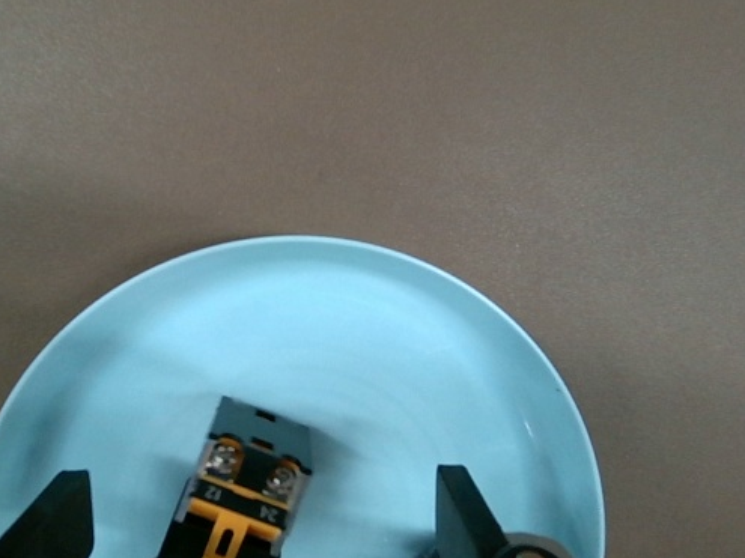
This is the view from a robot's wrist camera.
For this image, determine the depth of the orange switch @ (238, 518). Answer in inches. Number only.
5.9
